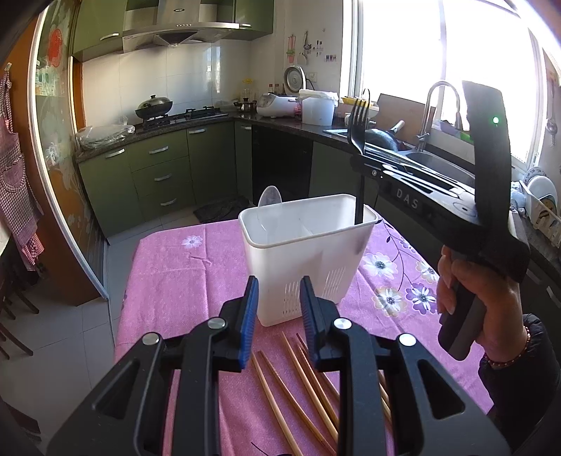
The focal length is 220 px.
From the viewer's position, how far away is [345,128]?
114.5 cm

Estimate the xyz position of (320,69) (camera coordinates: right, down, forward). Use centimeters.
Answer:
(32.8, -124.0, 130.7)

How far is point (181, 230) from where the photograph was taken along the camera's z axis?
0.445 meters

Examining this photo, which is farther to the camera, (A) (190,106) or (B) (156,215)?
(A) (190,106)

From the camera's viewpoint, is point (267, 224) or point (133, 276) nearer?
point (267, 224)

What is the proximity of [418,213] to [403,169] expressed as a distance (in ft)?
0.249

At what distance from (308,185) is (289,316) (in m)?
0.950

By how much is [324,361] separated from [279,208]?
0.184 m

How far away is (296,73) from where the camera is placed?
125.4cm

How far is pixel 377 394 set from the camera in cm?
4.2

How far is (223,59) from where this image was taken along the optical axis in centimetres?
159.7

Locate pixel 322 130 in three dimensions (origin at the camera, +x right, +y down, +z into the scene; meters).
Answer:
(0.230, -0.518, 1.015)

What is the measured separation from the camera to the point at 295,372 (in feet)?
0.734

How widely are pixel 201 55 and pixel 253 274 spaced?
2233 millimetres

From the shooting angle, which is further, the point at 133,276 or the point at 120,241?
the point at 120,241

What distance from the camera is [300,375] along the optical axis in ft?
0.718

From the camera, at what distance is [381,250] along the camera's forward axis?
1.336 ft
